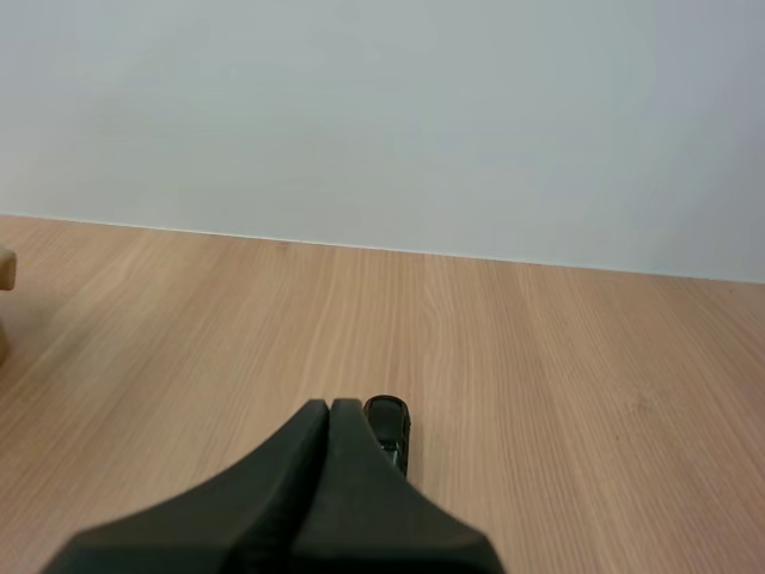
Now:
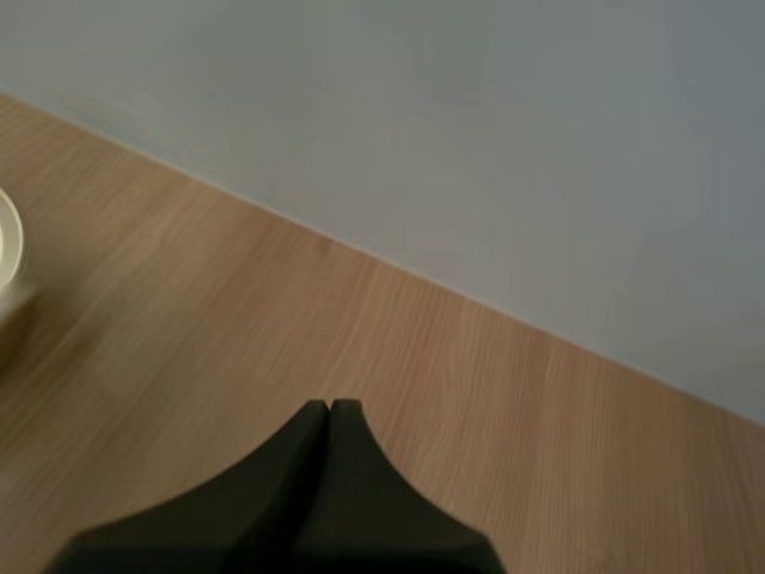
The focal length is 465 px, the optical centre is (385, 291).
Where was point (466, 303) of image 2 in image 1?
[427, 257]
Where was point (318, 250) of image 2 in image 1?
[278, 250]
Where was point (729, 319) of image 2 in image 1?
[644, 175]
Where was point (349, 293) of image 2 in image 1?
[317, 271]
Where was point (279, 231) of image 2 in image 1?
[238, 245]
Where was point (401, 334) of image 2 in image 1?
[375, 288]
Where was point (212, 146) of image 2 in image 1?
[160, 185]
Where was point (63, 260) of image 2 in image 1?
[33, 302]
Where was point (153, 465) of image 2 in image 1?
[156, 430]
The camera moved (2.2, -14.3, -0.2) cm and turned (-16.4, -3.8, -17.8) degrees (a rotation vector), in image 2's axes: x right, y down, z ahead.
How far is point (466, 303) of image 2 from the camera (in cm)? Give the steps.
Match in image 1: (427, 257)
Lens distortion: small
Corrected for the turn = (427, 257) rotated by (16.4, 3.8, 17.8) degrees = (492, 139)
Shift in y = 139 − 303 = -164 px
Pixels from centre = 139 − 291 = -152 px
Depth = (focal length × move down − pixels from centre × move ahead) ÷ shift = (465 × (-14.3) − (-152) × (-0.2)) ÷ (-164) = (-6649.5 − 30.4) ÷ (-164) = -6679.9 ÷ (-164) = 40.7 cm
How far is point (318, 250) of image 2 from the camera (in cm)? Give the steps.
Match in image 1: (278, 250)
Lens distortion: small
Corrected for the turn = (278, 250) rotated by (16.4, 3.8, 17.8) degrees = (343, 83)
Shift in y = 83 − 250 = -167 px
Pixels from centre = 83 − 291 = -208 px
Depth = (focal length × move down − pixels from centre × move ahead) ÷ shift = (465 × (-14.3) − (-208) × (-0.2)) ÷ (-167) = (-6649.5 − 41.6) ÷ (-167) = -6691.1 ÷ (-167) = 40.1 cm
